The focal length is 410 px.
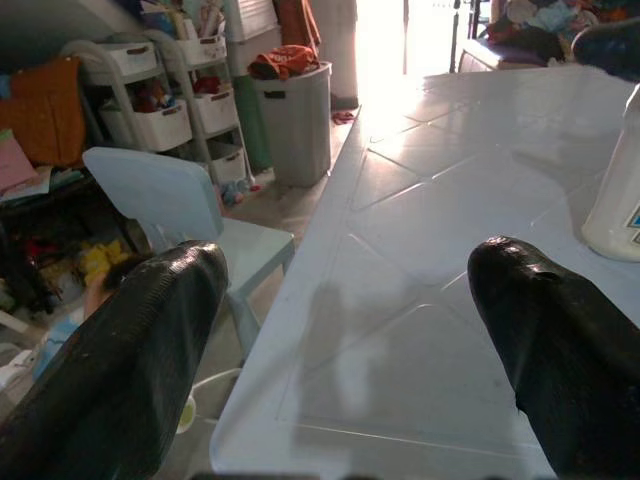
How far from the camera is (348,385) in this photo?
0.211m

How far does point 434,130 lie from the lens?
519 mm

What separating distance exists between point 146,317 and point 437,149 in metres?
0.443

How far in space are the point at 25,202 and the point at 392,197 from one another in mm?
1286

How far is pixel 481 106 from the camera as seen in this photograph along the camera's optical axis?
587mm

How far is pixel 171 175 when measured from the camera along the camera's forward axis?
2.649 ft

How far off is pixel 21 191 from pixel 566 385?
151.2cm

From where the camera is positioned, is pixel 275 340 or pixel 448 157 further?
pixel 448 157

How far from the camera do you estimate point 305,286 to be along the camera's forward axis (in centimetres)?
28.2

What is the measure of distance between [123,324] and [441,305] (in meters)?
0.213

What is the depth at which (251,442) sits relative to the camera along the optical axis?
192mm

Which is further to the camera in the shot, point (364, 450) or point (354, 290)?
point (354, 290)

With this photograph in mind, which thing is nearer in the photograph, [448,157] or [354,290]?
[354,290]

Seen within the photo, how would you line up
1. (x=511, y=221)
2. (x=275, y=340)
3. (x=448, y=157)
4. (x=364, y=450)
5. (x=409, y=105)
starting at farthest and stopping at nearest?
(x=409, y=105) → (x=448, y=157) → (x=511, y=221) → (x=275, y=340) → (x=364, y=450)

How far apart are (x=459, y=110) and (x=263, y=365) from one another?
0.488 meters

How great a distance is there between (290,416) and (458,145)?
0.373m

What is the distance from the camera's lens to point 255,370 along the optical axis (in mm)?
227

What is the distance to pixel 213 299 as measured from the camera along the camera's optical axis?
92mm

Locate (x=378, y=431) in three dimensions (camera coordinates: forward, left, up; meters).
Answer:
(0.188, -0.025, -0.089)

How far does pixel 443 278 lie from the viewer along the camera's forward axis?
271 mm

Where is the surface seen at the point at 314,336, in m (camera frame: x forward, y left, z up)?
(0.242, 0.006, -0.057)

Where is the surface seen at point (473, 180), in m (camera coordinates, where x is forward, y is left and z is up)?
(0.389, -0.142, 0.057)

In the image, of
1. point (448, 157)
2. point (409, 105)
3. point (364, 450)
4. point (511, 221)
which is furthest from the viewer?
point (409, 105)
